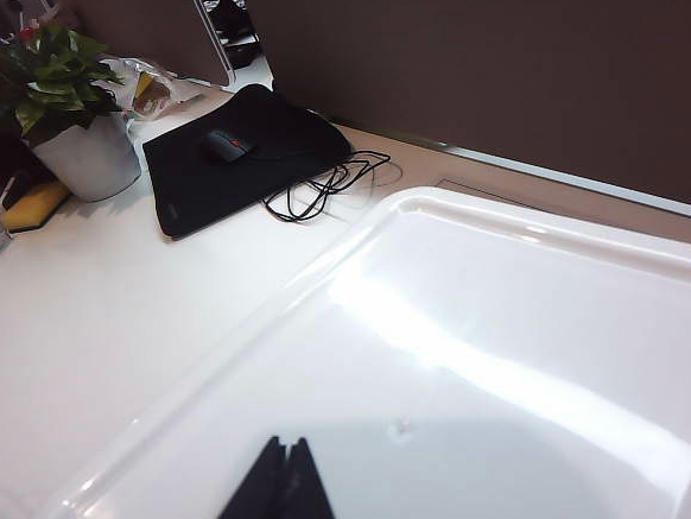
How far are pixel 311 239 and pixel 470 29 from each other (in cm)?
28.2

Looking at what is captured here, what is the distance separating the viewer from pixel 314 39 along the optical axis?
753mm

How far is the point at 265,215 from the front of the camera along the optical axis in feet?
2.34

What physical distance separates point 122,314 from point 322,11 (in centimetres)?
45.5

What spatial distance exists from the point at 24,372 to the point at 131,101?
704 mm

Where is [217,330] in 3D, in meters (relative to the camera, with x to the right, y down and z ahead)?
(-0.133, 0.074, 0.563)

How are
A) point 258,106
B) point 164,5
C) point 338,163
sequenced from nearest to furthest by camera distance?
point 338,163 → point 258,106 → point 164,5

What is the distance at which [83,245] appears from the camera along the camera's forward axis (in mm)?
800

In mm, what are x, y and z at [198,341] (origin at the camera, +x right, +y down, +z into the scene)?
(-151, 85, 558)

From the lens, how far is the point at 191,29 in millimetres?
1075

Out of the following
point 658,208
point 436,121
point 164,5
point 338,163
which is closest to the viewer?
point 658,208

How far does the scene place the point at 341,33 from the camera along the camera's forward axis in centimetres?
69.7

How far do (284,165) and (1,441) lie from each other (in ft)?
1.51

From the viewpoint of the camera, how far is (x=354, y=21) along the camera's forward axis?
26.02 inches

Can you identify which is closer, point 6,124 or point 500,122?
point 500,122

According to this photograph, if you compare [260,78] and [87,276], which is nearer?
[87,276]

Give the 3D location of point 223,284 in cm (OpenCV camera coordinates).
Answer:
(-14.0, 2.9, 62.1)

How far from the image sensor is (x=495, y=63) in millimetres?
537

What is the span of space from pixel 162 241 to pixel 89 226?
0.18m

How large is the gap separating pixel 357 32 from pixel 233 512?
672 millimetres

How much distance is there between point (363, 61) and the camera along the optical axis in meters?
0.70

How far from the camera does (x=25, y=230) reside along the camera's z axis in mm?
899

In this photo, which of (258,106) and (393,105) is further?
(258,106)
